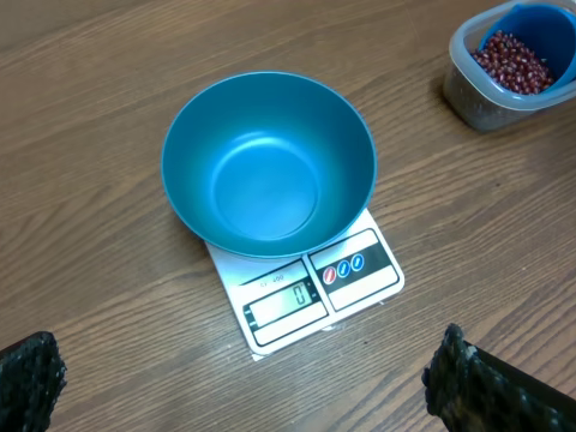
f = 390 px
which farther pixel <4, 33> or pixel <55, 201> = pixel <4, 33>
pixel <141, 270> depth estimate (m) = 0.361
greater camera distance (pixel <172, 257>, pixel <21, 100>) = pixel <21, 100>
sensor-to-pixel <376, 393> distance (m) = 0.335
pixel <276, 123> depth value (m) = 0.370
